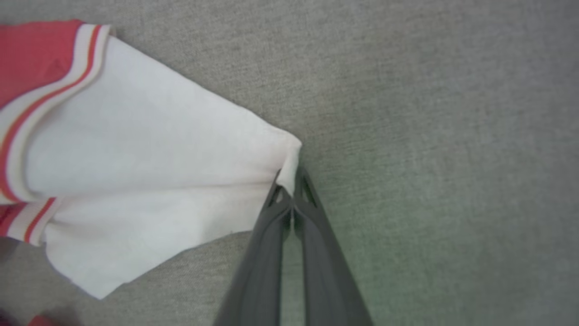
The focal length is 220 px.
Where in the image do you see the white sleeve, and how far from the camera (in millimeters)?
(149, 158), 103 millimeters

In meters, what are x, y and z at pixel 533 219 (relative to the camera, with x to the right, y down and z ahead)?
(0.108, 0.026, 0.092)

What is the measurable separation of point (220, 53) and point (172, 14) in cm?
3.3

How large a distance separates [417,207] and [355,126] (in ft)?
0.148

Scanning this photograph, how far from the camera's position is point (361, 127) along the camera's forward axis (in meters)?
0.098

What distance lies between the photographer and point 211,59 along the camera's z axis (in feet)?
0.337

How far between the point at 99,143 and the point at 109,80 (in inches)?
1.23

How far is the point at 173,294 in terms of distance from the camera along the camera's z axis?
0.355 feet

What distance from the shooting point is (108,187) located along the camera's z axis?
0.342 feet

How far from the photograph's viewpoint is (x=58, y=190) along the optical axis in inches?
4.13

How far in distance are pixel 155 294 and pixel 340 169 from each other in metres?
0.111

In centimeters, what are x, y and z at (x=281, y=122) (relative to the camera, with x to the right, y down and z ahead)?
(-0.3, -1.8, 10.1)

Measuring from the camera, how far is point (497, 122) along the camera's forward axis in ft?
0.305

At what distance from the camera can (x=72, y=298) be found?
0.114 metres

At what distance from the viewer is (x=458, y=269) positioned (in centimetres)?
9.6
